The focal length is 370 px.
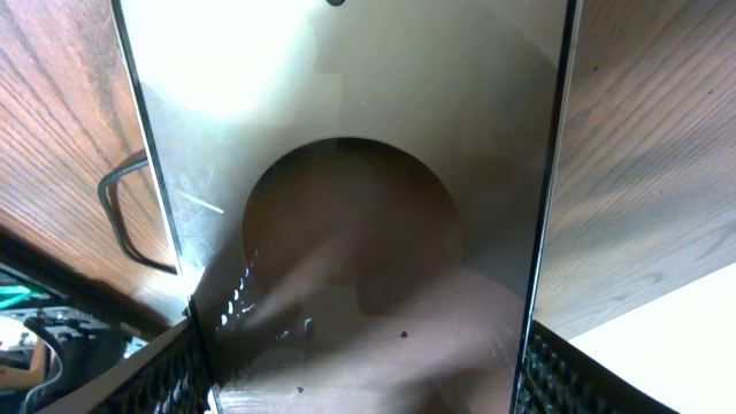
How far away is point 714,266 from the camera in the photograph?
47.3 centimetres

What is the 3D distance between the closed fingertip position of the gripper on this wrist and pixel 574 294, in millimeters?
535

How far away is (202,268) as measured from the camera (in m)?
0.080

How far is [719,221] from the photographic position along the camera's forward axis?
1.160 feet

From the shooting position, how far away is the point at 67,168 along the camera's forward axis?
0.729 ft

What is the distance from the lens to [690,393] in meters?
0.550

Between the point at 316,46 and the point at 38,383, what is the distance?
47.4 centimetres

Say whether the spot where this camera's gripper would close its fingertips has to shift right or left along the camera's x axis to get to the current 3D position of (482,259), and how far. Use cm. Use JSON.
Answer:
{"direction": "right", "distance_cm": 2.4}

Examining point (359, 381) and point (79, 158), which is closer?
point (359, 381)

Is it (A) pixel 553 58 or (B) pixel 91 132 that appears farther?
(B) pixel 91 132

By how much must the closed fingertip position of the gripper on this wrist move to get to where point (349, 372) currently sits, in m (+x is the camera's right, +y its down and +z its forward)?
(-0.004, 0.005, -0.009)

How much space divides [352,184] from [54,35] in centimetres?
16.3

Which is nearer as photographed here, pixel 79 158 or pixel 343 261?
pixel 343 261

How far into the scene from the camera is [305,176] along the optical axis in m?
0.073

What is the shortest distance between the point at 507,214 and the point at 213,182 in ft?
0.193

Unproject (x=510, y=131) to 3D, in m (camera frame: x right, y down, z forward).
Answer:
(0.026, -0.014, 0.069)

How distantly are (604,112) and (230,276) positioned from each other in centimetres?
22.3

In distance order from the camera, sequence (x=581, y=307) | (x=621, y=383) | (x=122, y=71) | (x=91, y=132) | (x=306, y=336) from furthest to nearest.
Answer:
(x=581, y=307)
(x=91, y=132)
(x=122, y=71)
(x=306, y=336)
(x=621, y=383)

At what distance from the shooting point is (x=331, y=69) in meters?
0.066

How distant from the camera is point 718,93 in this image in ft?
0.679

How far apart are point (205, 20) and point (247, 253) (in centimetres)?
4.4

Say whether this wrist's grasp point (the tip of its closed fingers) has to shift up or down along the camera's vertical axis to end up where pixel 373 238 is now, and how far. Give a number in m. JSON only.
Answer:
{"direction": "up", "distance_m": 0.027}

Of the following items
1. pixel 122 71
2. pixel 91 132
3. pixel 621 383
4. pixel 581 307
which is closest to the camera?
pixel 621 383

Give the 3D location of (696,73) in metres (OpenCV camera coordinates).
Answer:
(0.171, -0.070, 0.193)

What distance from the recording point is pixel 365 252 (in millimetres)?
77

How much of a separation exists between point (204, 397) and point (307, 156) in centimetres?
6.3

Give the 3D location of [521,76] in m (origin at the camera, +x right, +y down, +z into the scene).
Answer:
(0.027, -0.023, 0.066)
